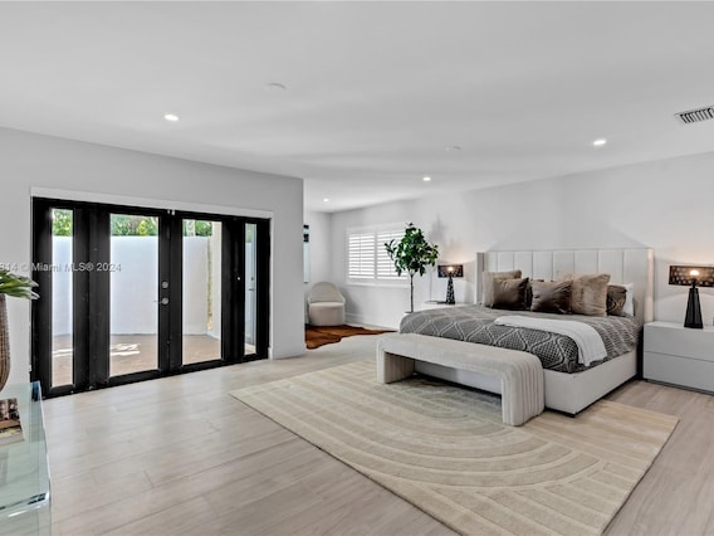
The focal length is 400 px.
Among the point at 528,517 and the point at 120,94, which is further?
the point at 120,94

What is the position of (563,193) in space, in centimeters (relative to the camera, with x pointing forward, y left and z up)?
(557, -294, 106)

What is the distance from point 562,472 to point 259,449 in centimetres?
203

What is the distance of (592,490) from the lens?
2279mm

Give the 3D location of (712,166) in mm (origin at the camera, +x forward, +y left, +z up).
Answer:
(4372, -3972, 1132)

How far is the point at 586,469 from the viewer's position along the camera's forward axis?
8.21 ft

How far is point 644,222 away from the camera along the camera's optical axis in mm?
4866

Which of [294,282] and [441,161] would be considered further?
[294,282]

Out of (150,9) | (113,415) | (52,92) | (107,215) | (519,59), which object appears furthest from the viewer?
(107,215)

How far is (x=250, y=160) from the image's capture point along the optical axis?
4806 mm

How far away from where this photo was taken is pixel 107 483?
2.42 meters

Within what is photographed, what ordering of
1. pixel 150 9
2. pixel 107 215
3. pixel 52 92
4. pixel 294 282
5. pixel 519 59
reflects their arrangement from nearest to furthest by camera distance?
1. pixel 150 9
2. pixel 519 59
3. pixel 52 92
4. pixel 107 215
5. pixel 294 282

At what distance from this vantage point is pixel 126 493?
2.32 metres

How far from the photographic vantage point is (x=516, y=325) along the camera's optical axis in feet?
12.5

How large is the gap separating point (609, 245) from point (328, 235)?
5.86m

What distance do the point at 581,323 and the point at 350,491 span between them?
107 inches

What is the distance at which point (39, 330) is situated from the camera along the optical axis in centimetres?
395

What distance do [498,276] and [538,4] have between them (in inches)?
158

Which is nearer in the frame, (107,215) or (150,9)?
(150,9)

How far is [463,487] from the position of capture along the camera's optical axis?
2320 millimetres

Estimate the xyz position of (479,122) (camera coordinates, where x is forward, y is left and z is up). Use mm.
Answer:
(3555, -1108, 1310)

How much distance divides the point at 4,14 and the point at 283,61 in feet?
4.62

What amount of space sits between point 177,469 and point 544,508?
2.21m
